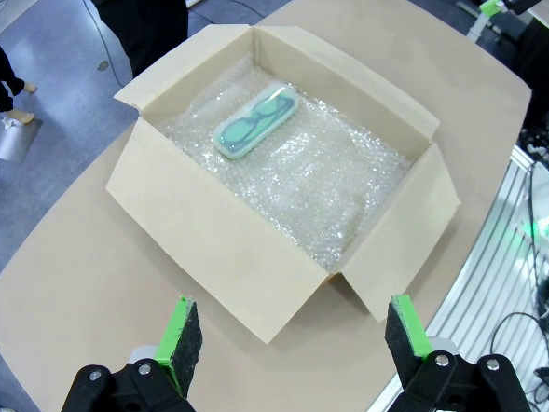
the surface at (x=389, y=104) compared to the surface at (x=452, y=129), nearer: surface at (x=389, y=104)
the surface at (x=445, y=380) → the surface at (x=389, y=104) length (millimeters): 468
d(the surface at (x=452, y=129), the surface at (x=13, y=239)) (millimeters): 1877
